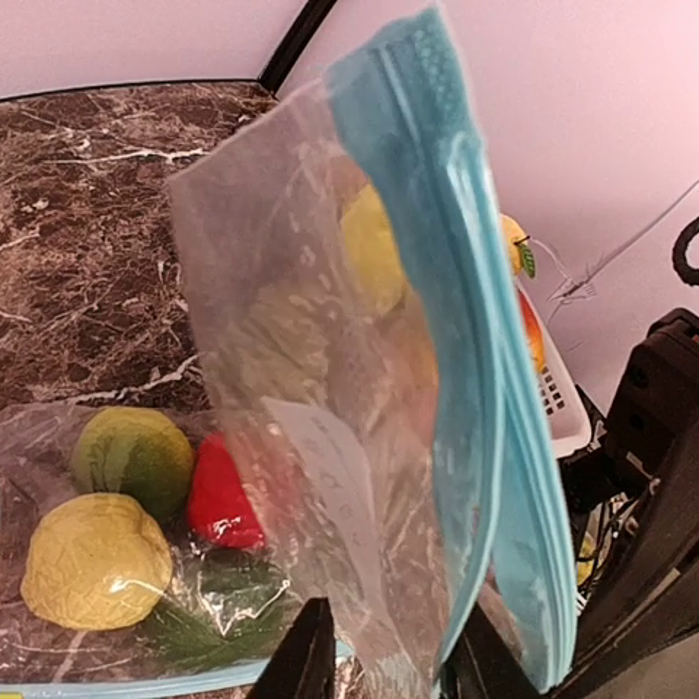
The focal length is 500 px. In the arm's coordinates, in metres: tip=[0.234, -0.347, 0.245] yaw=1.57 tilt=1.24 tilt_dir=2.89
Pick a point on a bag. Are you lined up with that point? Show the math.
Bag: at (222, 605)
Where the gripper would land if lowered vertically: (171, 664)
Gap right in the picture ≈ 0.020 m
Gap up in the picture ≈ 0.037 m
Picture right, in the arm's axes = (cos(yaw), sin(yaw)) = (cos(1.57), sin(1.57)) = (0.001, 1.000)
Picture up, in the arm's axes = (-sin(yaw), cos(yaw)) = (-1.000, 0.001)
Move = gap right × picture right + gap up × picture up = 0.020 × (0.001, 1.000) + 0.037 × (-1.000, 0.001) = (-0.037, 0.020) m
Goal = tip + move = (0.234, -0.347) + (-0.037, 0.020) = (0.197, -0.327) m
Length of the move = √((-0.037)² + 0.020²) = 0.042 m
Lined up (within 0.02 m)? 0.042 ≥ 0.02, so no
